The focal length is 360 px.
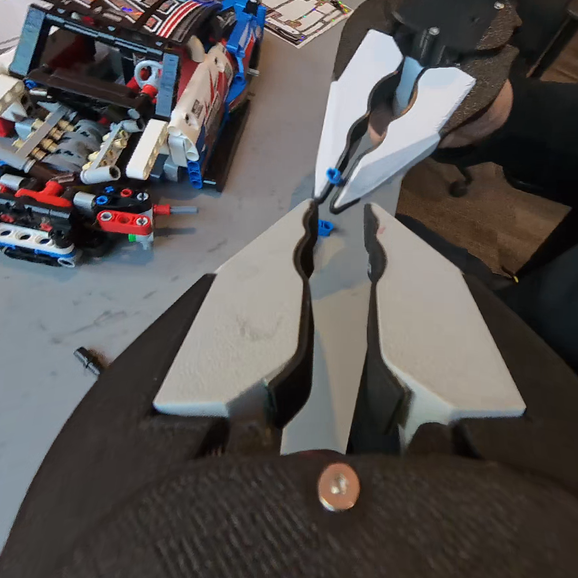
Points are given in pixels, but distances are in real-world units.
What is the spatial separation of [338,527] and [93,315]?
175 millimetres

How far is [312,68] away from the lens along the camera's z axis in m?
0.34

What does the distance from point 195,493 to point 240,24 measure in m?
0.30

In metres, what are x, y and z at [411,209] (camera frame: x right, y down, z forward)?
(0.456, -0.297, 1.225)

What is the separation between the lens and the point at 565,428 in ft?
0.19

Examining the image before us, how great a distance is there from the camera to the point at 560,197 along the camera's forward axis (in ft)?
1.17

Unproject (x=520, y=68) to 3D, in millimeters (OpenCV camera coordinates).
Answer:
(726, -691, 933)

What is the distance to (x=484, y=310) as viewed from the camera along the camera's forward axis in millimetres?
79

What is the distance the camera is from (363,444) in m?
0.19

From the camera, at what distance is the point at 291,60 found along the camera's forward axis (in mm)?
332

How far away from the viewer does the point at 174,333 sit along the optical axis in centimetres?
8.5

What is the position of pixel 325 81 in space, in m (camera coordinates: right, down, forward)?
(0.037, -0.210, 0.329)

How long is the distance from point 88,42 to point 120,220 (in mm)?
167

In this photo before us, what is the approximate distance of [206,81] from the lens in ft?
0.72

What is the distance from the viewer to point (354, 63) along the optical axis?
0.17 metres

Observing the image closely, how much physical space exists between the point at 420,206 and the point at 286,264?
50.55 inches
